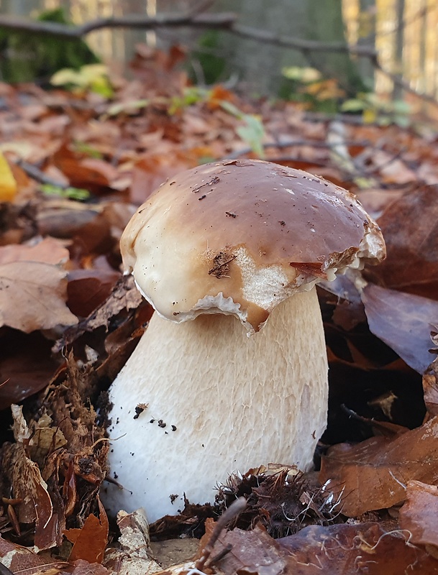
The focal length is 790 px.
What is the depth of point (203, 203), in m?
0.236
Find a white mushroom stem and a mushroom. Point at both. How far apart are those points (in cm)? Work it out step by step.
White mushroom stem: pixel (216, 404), depth: about 25.1 cm
Mushroom: pixel (207, 320), depth: about 24.9 cm
Difference across the image: about 2.7 cm
Depth difference = 25.1 - 24.9 = 0.2 cm
Straight-line distance = sqrt(difference across the image^2 + depth difference^2) = sqrt(2.7^2 + 0.2^2) = 2.7 cm
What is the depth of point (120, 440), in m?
0.260
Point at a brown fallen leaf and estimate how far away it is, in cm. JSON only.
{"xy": [401, 323], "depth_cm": 27.8}
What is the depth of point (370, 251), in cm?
24.7
